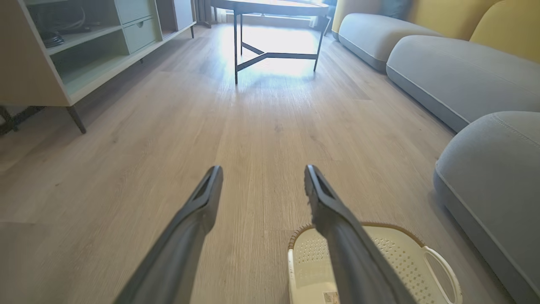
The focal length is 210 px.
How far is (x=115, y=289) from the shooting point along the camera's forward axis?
1.519ft

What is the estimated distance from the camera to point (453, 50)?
42.01 inches

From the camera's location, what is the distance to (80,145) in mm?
847

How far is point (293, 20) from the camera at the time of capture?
10.046ft

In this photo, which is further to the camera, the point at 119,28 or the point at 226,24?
the point at 226,24

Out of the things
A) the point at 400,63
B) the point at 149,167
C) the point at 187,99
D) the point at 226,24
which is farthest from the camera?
the point at 226,24

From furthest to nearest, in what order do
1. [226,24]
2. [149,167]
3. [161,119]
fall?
1. [226,24]
2. [161,119]
3. [149,167]

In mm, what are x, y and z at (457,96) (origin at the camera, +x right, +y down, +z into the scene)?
(922, -240, 971)

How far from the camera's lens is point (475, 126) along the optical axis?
53.8 centimetres

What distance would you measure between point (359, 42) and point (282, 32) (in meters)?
1.13

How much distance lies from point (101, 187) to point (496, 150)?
1152mm

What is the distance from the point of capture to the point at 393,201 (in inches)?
27.15

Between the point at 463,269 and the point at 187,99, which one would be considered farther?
the point at 187,99

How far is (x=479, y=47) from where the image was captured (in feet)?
3.65

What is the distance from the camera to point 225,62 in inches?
66.64

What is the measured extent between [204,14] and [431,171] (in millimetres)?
3173

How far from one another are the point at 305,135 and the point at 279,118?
7.12 inches

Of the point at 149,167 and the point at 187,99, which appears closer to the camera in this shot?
the point at 149,167

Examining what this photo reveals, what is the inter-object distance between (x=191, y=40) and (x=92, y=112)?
1451mm

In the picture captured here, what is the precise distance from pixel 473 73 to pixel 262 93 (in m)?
1.05

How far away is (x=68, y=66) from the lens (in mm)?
1008

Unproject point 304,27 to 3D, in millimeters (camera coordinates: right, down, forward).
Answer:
(537, -1739, 3029)

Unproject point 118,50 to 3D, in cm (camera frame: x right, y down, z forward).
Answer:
(-84.6, -53.4, 114.1)
